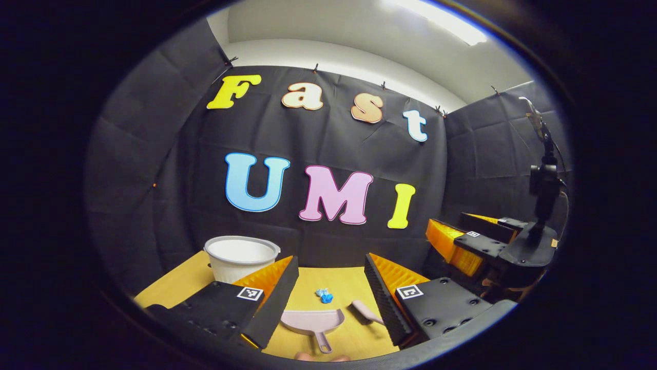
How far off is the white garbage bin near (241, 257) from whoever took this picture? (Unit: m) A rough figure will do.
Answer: 0.48 m
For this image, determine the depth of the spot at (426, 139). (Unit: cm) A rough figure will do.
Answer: 99 cm
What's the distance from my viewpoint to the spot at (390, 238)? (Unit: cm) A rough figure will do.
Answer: 89 cm
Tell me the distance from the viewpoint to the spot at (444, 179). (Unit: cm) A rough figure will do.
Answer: 101 cm
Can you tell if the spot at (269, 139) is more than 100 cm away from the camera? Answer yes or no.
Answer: no
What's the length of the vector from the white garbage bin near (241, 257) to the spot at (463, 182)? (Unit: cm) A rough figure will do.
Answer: 137 cm
